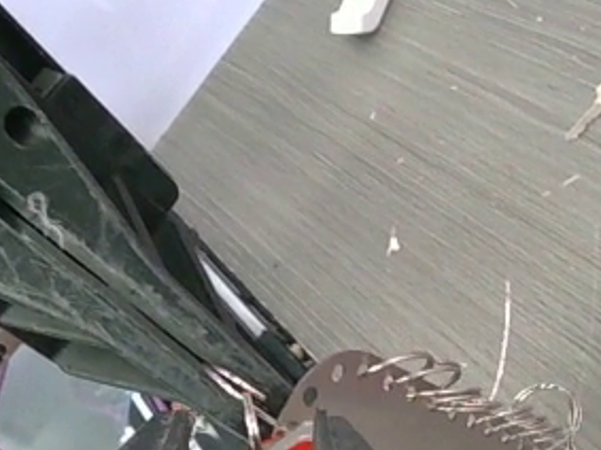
As for the spot at pixel column 546, row 279 and the spot at pixel column 387, row 102, the farther away is the spot at pixel column 387, row 102.
As for the spot at pixel column 289, row 185 and the spot at pixel column 90, row 81, the farther away is the spot at pixel column 90, row 81.
Out of the spot at pixel column 582, row 68 and the spot at pixel column 277, row 66, closest to the camera is the spot at pixel column 582, row 68.
Relative to the camera, the spot at pixel column 330, row 77 sits at a depth of 29 inches.
The distance separating the spot at pixel column 387, row 102 and the spot at pixel column 277, row 66 is roughly 6 inches.
From the spot at pixel column 289, row 185 to the spot at pixel column 546, row 279 it is 10 inches.
